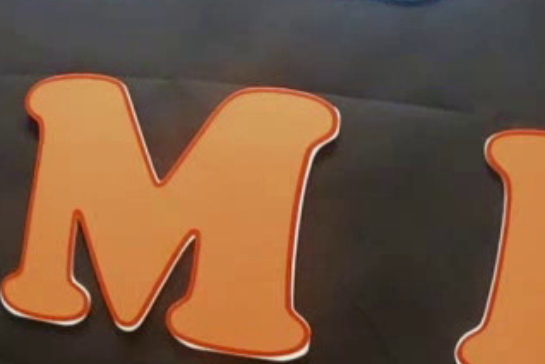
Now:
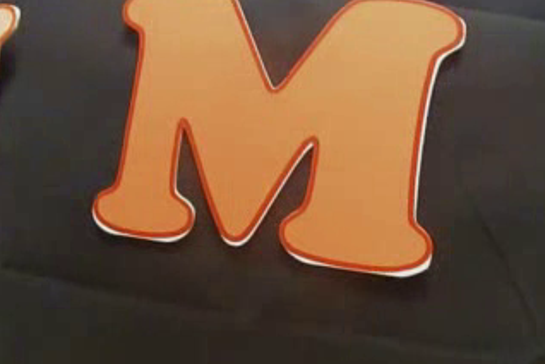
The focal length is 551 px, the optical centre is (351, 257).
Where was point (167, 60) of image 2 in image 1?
[63, 153]
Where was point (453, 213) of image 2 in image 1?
[330, 300]
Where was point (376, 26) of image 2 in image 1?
[253, 120]
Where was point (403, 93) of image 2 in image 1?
[279, 186]
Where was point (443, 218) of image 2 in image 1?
[320, 305]
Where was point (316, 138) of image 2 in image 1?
[197, 230]
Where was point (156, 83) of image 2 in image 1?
[54, 174]
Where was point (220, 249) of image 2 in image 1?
[114, 334]
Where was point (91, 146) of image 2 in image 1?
out of view
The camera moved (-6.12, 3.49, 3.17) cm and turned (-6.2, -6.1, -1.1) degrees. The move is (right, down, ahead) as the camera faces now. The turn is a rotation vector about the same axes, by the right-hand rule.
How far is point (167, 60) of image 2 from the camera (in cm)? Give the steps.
Match in image 1: (63, 153)
Lens distortion: too large to triangulate
Depth by eye: about 52.2 cm
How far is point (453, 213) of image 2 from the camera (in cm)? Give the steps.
Match in image 1: (330, 300)
Lens distortion: too large to triangulate
Depth by eye: about 51.9 cm
